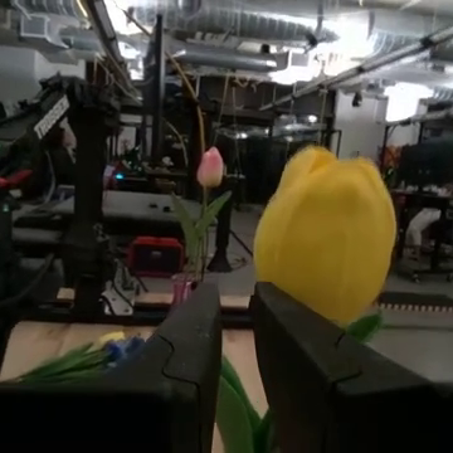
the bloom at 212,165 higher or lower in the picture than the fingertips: higher
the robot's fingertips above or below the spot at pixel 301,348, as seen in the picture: above
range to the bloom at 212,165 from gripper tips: 16 in
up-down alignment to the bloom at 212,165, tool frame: down: 2 in
